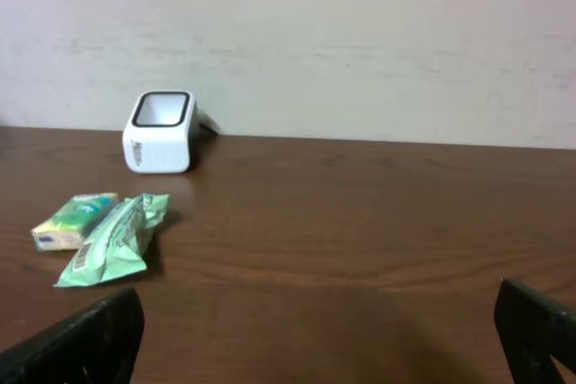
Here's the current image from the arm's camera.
my fingertips and the green packet at 108,257: how far apart, in centimetres? Reply in plain English.
=> About 27.0 cm.
